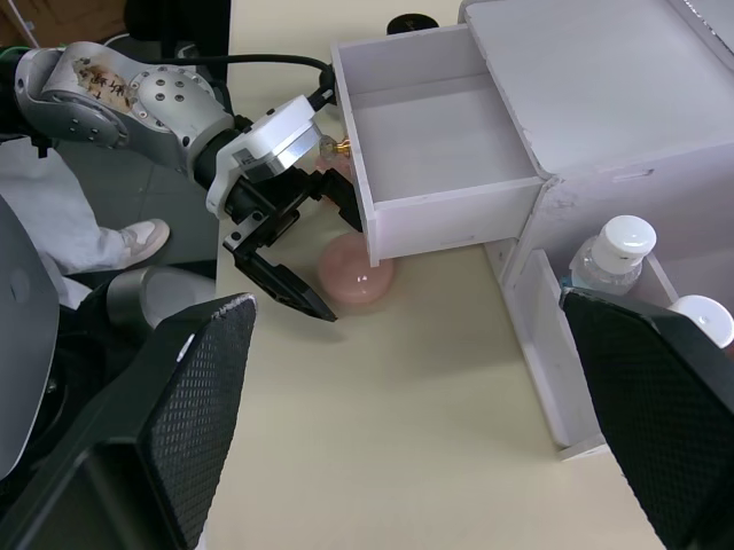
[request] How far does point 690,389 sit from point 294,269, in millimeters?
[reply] About 290 mm.
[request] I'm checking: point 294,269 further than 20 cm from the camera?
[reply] Yep.
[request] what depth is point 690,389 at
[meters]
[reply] Depth: 0.063 m.
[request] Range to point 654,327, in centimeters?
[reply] Its depth is about 7.1 cm.
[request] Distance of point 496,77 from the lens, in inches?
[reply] Maybe 10.4 in.
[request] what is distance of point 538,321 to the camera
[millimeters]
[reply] Looks like 270 mm.
